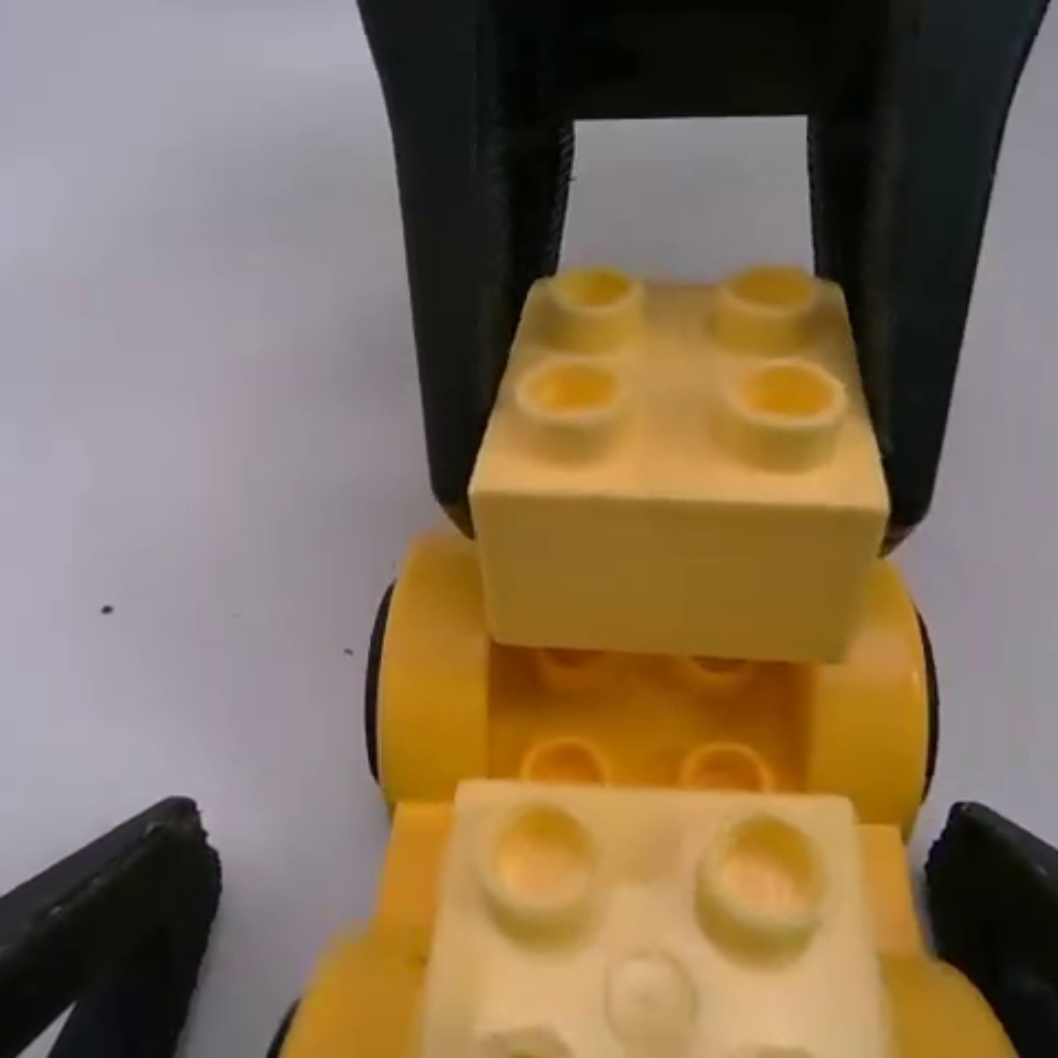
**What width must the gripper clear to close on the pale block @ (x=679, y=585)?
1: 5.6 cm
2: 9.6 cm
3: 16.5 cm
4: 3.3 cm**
4

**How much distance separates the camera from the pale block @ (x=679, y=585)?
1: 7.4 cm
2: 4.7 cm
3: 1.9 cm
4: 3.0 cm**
1

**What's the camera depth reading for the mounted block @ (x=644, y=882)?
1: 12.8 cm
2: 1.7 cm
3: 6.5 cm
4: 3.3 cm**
3

